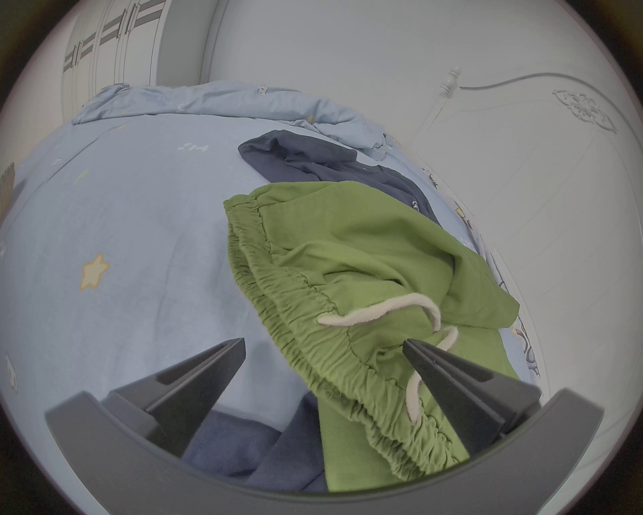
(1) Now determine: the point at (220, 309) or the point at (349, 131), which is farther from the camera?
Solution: the point at (349, 131)
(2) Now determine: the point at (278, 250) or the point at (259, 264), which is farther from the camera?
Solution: the point at (278, 250)
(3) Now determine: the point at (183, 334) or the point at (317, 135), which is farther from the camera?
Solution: the point at (317, 135)
